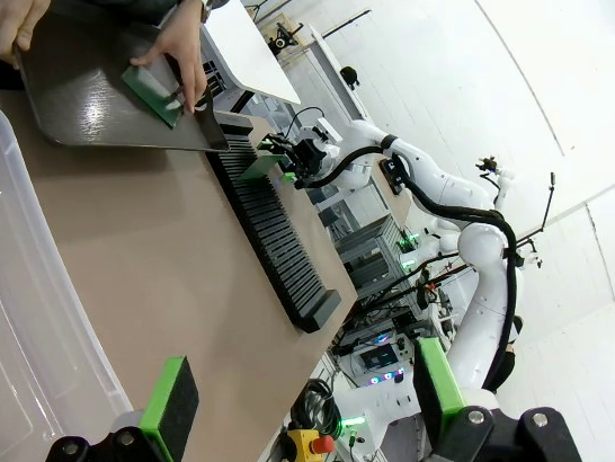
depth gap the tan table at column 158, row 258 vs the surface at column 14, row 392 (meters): 0.27
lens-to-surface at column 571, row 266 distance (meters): 2.89
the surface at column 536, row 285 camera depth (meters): 3.00
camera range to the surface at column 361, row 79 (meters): 3.10
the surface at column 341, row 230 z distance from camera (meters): 2.60
